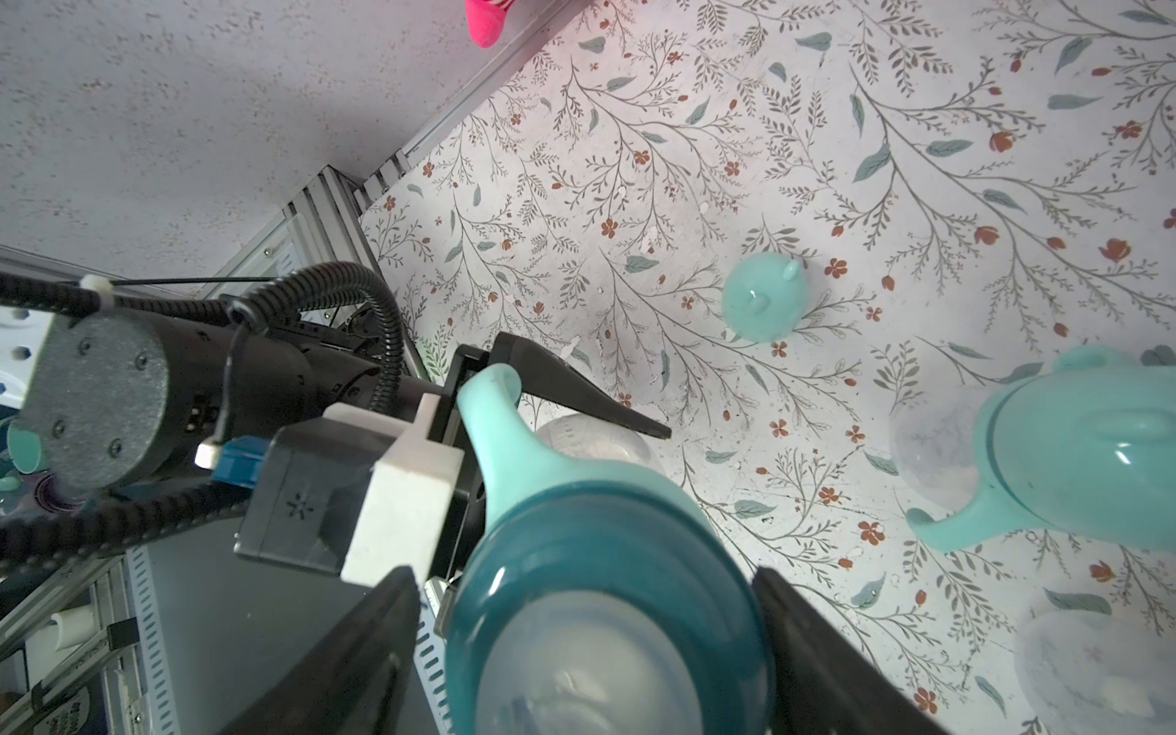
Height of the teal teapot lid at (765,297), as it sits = 0.054 metres
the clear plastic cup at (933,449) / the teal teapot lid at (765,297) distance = 0.157 metres
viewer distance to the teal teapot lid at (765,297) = 0.317 metres
